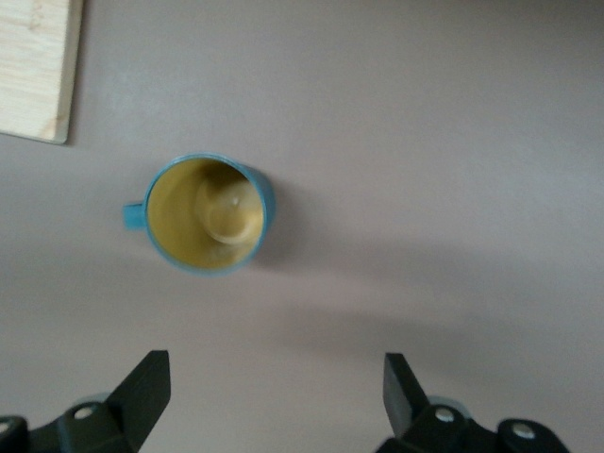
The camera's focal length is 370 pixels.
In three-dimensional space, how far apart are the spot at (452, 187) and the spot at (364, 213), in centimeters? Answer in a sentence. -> Between the spot at (452, 187) and the spot at (364, 213), the distance is 8.2 cm.
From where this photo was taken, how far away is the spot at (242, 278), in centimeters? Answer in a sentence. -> The spot at (242, 278) is at a depth of 34.5 cm.
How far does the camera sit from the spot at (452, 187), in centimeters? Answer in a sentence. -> The range from the camera to the spot at (452, 187) is 32.7 cm.
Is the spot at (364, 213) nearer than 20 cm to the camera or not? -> nope
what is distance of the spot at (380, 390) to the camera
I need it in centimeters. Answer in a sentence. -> The spot at (380, 390) is at a depth of 35.6 cm.
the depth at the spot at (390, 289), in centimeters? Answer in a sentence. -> Relative to the camera, the spot at (390, 289) sits at a depth of 34.2 cm.
